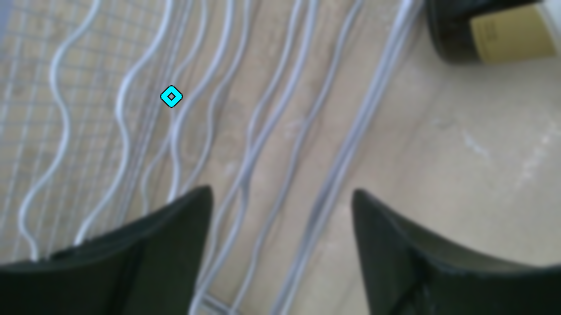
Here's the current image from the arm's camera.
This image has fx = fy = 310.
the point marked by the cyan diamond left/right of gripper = left
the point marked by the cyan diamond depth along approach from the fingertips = 12.7 cm
